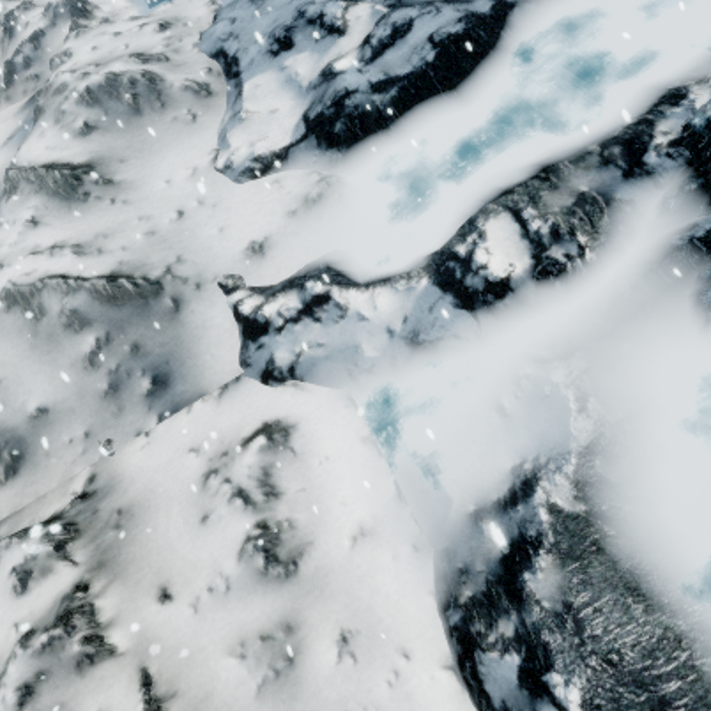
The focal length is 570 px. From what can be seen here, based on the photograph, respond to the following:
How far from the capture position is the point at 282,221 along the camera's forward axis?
630cm

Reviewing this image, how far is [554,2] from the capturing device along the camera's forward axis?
572 cm

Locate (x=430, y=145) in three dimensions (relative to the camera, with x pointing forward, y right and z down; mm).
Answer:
(6009, 830, -2333)

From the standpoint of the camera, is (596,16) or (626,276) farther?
(596,16)

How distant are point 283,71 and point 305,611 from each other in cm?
636

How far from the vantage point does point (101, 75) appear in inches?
313

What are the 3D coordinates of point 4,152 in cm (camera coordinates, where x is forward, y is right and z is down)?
(859, -553, -321)

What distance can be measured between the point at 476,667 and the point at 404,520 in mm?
1104

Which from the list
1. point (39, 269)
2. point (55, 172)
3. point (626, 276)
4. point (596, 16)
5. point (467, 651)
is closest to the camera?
point (467, 651)

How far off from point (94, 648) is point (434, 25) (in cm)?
657

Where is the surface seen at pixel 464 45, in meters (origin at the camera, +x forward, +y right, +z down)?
(5.72, 1.17, -3.35)

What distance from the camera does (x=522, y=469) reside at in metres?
4.25

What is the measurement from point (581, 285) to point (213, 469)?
3.49 meters

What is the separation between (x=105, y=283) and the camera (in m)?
6.08

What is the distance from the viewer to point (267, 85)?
728 centimetres

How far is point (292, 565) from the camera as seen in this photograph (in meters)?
4.49

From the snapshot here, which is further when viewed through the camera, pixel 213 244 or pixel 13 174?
pixel 13 174

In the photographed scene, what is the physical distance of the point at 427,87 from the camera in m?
5.89

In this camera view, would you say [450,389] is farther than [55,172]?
No

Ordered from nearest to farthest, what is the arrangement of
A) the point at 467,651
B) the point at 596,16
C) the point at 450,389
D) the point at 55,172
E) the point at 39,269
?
1. the point at 467,651
2. the point at 450,389
3. the point at 596,16
4. the point at 39,269
5. the point at 55,172

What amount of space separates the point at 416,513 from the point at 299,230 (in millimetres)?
3244

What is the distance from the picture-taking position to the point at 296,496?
4.81 meters

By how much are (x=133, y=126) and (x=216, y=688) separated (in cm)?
698
